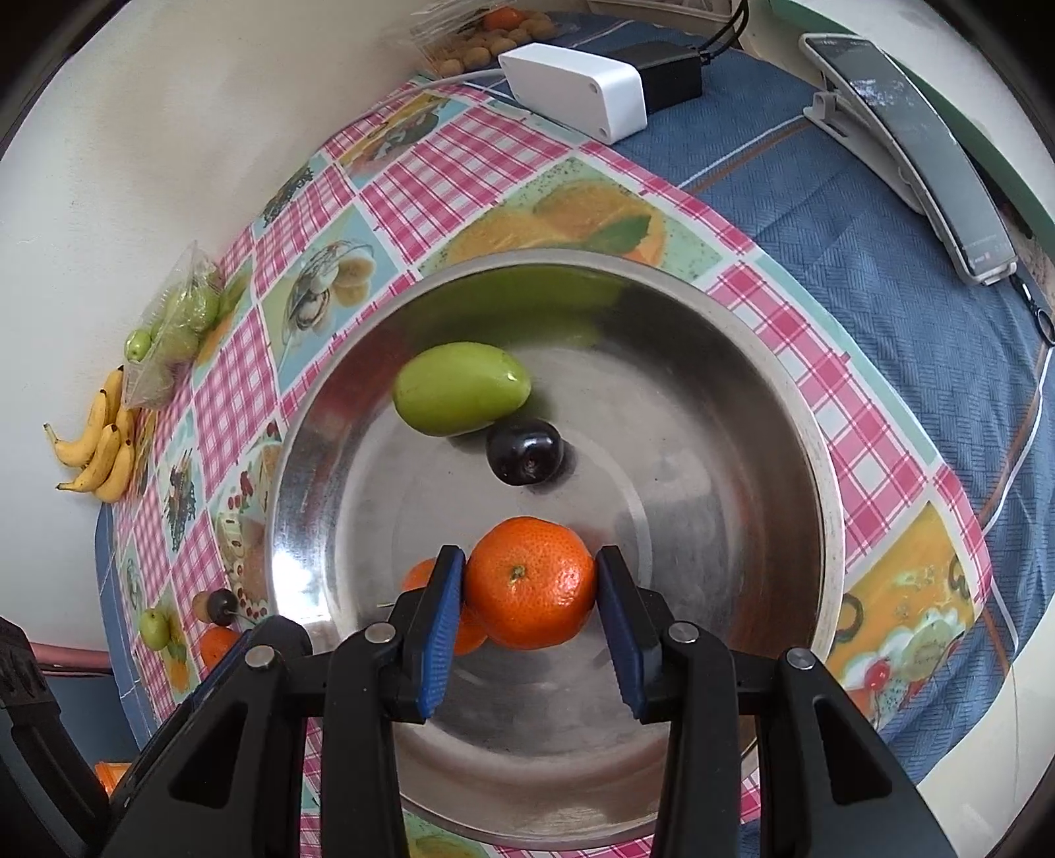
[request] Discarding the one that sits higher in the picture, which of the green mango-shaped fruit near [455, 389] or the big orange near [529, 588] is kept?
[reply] the big orange
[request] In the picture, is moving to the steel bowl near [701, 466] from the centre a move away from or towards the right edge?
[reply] towards
